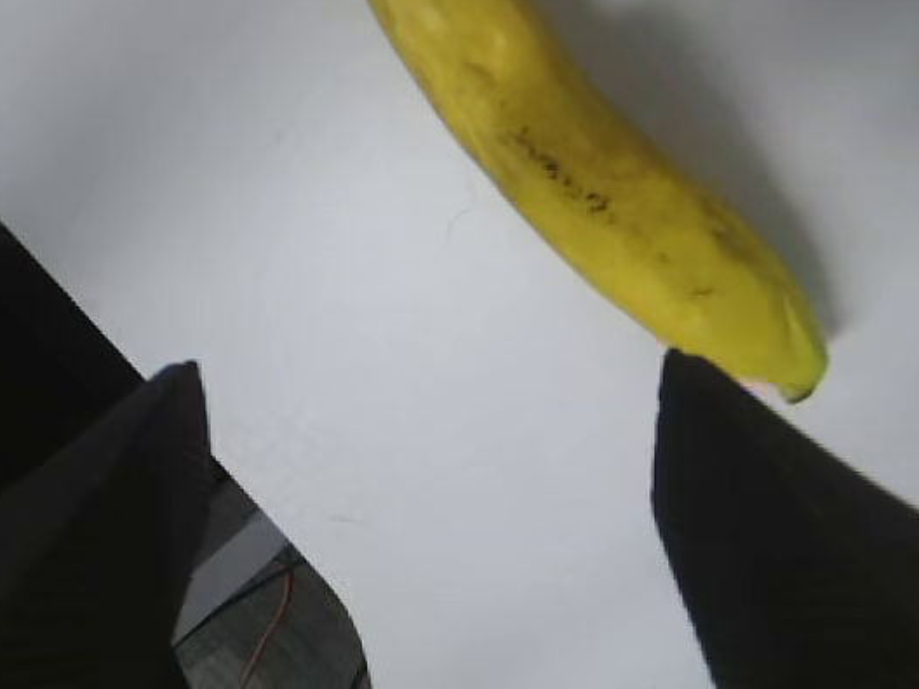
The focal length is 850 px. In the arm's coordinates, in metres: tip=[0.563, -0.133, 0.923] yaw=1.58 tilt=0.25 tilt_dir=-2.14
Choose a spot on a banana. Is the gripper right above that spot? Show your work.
Banana: pixel (573, 159)
Going straight down, the gripper lands at: (517, 200)
Offset right in the image ≈ 0.016 m
Offset up in the image ≈ 0.023 m
Image right, in the arm's axes = (cos(yaw), sin(yaw)) = (cos(1.58), sin(1.58)) = (-0.009, 1.000)
Image up, in the arm's axes = (-sin(yaw), cos(yaw)) = (-1.000, -0.009)
Move = offset right * image right + offset up * image up = 0.016 * (-0.009, 1.000) + 0.023 * (-1.000, -0.009) = (-0.023, 0.016) m
Target = tip + move = (0.563, -0.133) + (-0.023, 0.016) = (0.540, -0.117) m
Length of the move = sqrt((-0.023)^2 + 0.016^2) = 0.028 m
Lined up (within 0.02 m)? 0.028 >= 0.02, so no
